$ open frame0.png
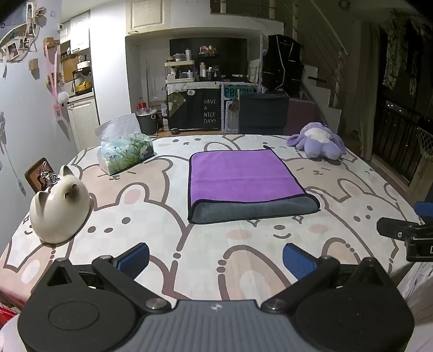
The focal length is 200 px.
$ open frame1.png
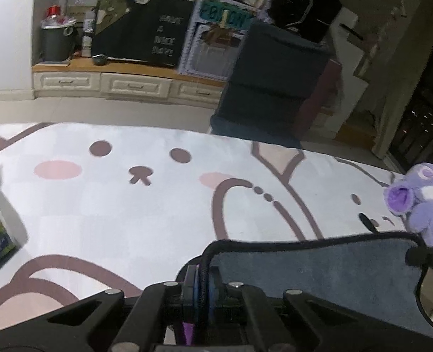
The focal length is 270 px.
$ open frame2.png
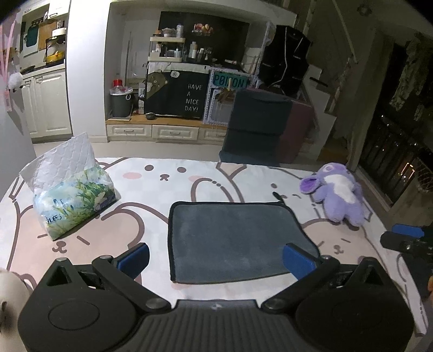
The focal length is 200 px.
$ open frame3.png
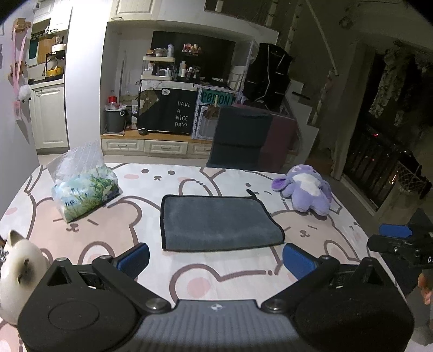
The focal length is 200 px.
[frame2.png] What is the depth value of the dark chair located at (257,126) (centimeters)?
117.2 centimeters
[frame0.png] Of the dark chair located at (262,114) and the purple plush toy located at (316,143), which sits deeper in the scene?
the dark chair
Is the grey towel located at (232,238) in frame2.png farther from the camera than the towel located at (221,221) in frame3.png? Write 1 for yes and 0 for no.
0
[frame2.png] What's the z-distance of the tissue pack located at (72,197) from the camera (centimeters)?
30.5 centimeters
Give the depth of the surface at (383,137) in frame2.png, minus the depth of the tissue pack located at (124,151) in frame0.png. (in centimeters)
147.1 centimeters
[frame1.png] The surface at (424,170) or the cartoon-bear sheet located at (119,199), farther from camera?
the surface at (424,170)
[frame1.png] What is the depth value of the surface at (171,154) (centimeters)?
29.2 centimeters
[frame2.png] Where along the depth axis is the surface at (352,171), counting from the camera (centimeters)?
251.7 centimeters
